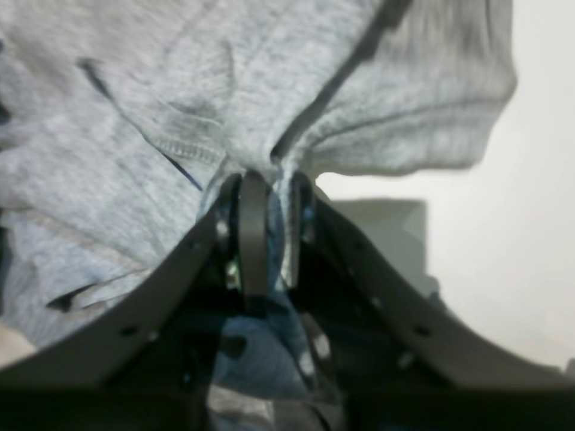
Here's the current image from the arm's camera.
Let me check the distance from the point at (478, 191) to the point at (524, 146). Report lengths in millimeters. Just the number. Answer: 20
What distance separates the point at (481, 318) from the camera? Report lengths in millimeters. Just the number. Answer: 122
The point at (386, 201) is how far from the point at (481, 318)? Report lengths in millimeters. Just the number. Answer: 57
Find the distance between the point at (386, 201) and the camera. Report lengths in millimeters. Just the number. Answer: 123
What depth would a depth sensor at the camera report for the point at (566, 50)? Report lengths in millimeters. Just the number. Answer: 99
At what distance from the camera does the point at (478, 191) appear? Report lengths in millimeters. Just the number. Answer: 114
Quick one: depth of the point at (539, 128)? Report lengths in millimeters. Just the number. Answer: 105
